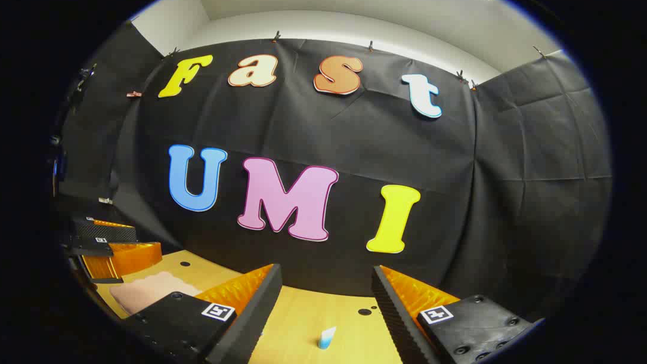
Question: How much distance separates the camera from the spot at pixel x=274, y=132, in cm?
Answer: 71.5 centimetres

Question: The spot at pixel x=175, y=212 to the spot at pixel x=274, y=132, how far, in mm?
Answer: 676 millimetres

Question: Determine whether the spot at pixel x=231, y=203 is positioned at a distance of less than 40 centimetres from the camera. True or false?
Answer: false

